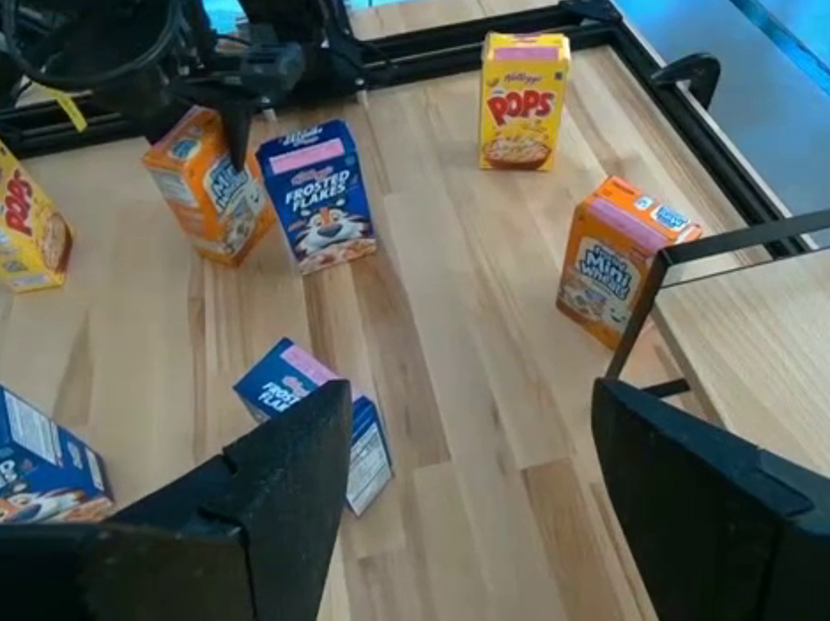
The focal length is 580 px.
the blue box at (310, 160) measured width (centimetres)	7.2
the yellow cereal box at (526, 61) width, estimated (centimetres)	7.2
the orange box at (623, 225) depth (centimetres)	37.2
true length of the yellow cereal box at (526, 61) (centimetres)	12.6
